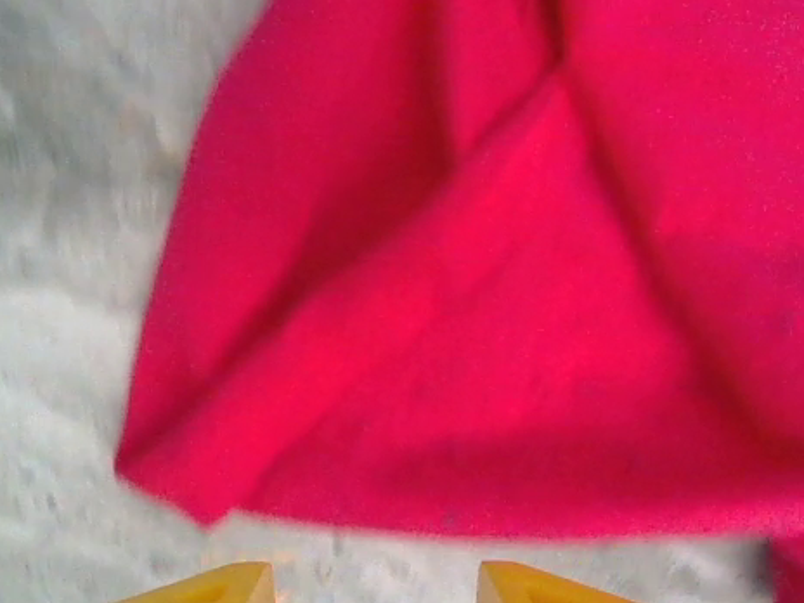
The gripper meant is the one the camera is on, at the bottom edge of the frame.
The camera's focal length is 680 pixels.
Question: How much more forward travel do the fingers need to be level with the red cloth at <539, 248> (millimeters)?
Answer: 117 mm

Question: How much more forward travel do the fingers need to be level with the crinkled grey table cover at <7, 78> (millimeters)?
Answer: 123 mm

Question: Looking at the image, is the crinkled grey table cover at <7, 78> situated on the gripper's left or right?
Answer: left

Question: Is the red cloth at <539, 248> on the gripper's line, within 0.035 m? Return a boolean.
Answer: false

